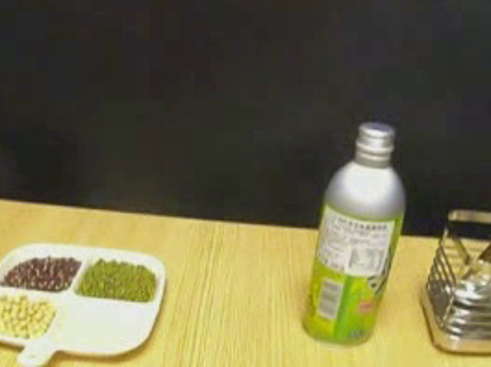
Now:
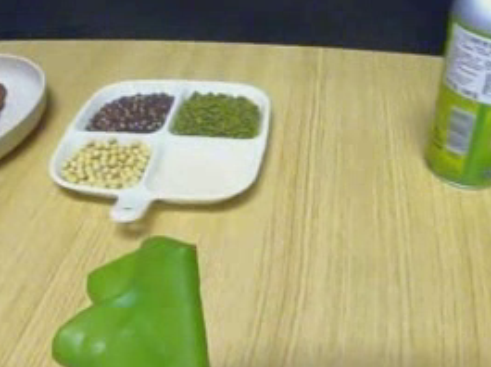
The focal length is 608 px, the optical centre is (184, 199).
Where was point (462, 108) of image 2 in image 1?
[331, 279]
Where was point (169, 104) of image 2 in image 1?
[76, 268]
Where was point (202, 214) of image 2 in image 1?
[99, 365]
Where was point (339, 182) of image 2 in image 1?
[221, 340]
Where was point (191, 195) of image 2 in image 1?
[90, 348]
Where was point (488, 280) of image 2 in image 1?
out of view
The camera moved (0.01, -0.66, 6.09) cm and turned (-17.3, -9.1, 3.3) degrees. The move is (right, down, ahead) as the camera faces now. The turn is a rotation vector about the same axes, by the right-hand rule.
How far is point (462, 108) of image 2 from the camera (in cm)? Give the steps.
Same point in image 1: (331, 279)
Lens distortion: too large to triangulate
Depth: about 36.7 cm
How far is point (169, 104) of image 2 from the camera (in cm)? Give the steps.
Same point in image 1: (76, 268)
Lens distortion: too large to triangulate
Depth: about 51.2 cm
